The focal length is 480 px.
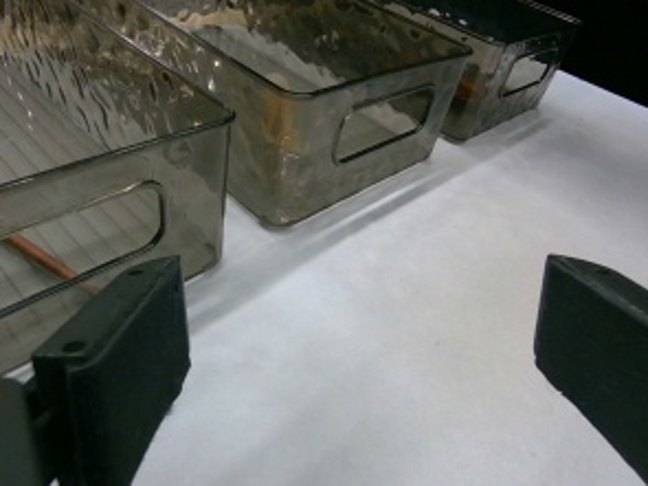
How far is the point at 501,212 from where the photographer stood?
30.2cm

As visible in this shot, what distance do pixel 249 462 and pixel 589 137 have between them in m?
0.40

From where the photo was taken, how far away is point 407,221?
0.905ft

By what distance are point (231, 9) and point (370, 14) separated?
6.64 inches

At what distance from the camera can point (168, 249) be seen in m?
0.19

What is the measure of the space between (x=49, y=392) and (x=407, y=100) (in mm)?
284

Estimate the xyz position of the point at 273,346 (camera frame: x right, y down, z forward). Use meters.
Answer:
(-0.021, 0.042, 0.195)

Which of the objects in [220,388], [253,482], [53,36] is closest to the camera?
[253,482]

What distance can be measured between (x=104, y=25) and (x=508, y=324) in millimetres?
237

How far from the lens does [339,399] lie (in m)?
0.18

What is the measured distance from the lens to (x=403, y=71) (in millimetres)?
242

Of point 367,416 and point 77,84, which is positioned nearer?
point 367,416

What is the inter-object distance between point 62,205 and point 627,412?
14.8 centimetres

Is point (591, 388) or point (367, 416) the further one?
point (367, 416)

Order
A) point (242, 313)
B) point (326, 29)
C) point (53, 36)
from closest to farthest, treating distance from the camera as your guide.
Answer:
point (242, 313)
point (53, 36)
point (326, 29)

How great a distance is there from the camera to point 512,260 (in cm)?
26.7

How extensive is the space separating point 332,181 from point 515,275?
0.11 metres

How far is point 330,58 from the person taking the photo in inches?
14.64

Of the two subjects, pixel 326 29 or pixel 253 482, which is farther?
pixel 326 29

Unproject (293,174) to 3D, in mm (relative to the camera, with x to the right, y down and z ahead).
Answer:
(-15, -33, 228)

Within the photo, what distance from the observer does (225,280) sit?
21.7 centimetres

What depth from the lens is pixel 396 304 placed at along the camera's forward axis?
0.23 m

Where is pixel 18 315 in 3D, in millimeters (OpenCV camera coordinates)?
(-99, 24, 153)
